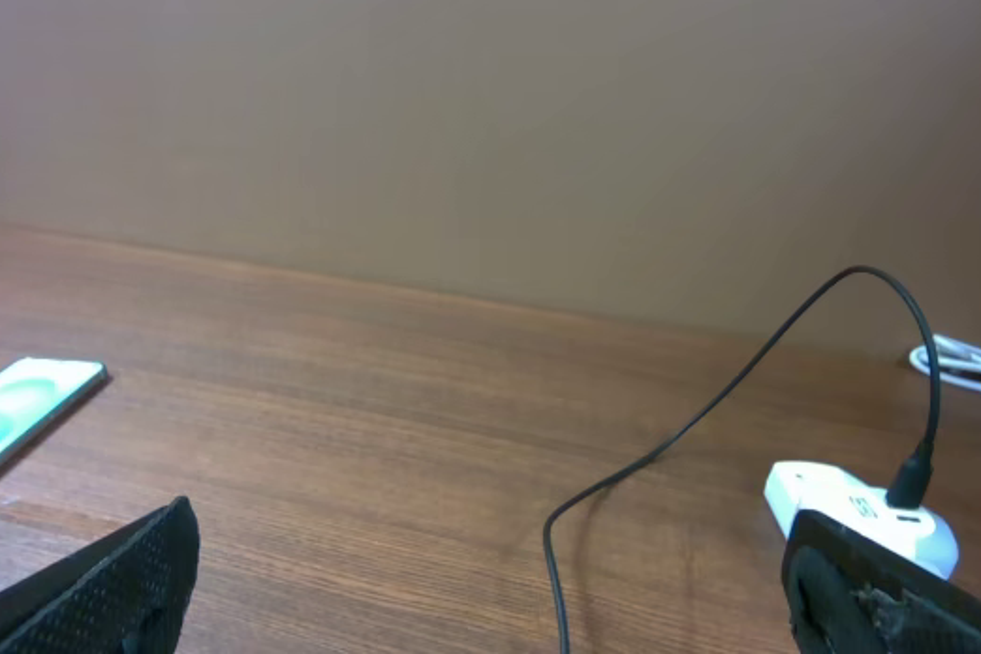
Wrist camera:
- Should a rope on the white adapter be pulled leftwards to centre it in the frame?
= yes
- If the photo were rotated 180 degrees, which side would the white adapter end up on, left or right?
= left
